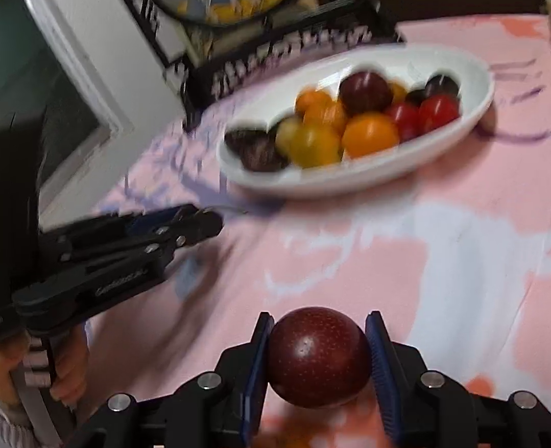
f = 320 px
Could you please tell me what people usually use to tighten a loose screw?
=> A screwdriver
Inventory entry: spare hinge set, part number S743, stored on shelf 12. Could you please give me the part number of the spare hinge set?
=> The part number is S743.
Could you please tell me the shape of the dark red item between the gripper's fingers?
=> Round, like a ball
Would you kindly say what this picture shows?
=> A black gripper holds a dark red, plum-like fruit over a patterned tablecloth, with a white bowl of colorful fruit behind it.
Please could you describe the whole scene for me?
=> A table is covered with a pink, white and purple patterned cloth, and a white bowl of red, orange, yellow and dark fruit sits on it. In the foreground, black gripper fingers are around a dark red fruit. On the left, part of a hand can be seen by another black device.
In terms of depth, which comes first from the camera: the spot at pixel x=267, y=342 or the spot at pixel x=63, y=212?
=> the spot at pixel x=267, y=342
